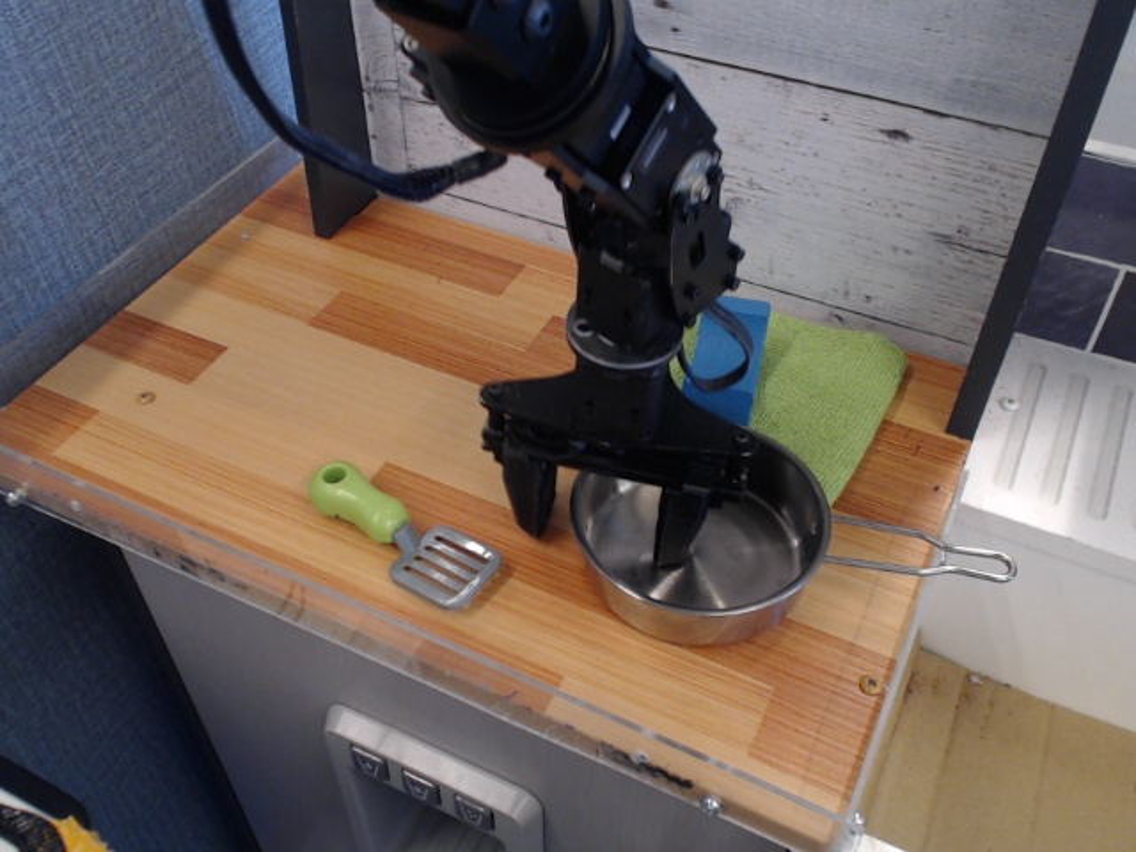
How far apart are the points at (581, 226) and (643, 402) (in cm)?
6.5
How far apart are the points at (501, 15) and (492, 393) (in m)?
0.203
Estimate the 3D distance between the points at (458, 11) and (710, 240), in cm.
13.8
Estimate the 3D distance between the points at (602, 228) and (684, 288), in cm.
3.4
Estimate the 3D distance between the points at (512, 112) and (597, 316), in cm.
12.2
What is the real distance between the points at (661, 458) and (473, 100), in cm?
19.3
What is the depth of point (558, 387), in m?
0.404
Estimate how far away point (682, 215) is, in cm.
30.4
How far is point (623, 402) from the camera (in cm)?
37.2
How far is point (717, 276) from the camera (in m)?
0.348
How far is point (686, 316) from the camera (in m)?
0.343
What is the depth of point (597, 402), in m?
0.376
